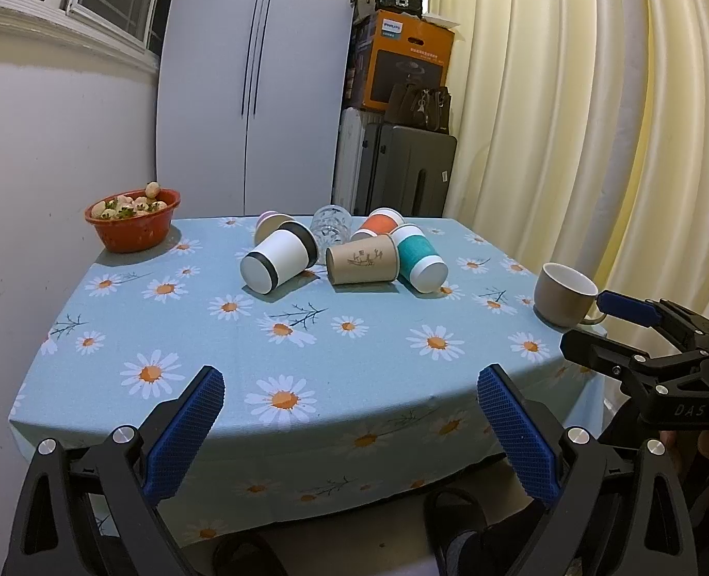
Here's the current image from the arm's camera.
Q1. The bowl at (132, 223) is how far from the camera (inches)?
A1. 15.4 inches

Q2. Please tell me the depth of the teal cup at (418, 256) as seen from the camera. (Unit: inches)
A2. 17.1 inches

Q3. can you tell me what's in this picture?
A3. a table with a daisy-print cloth holds a bunch of cups, a mug and a bowl of small round items, with gripper jaws in the foreground and a cupboard, luggage and curtains behind.

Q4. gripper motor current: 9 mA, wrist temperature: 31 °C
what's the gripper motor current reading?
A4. 9 mA

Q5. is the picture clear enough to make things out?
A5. yes, it's reasonably sharp and evenly lit, so the main objects are easy to see.

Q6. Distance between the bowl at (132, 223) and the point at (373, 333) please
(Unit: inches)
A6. 15.3 inches

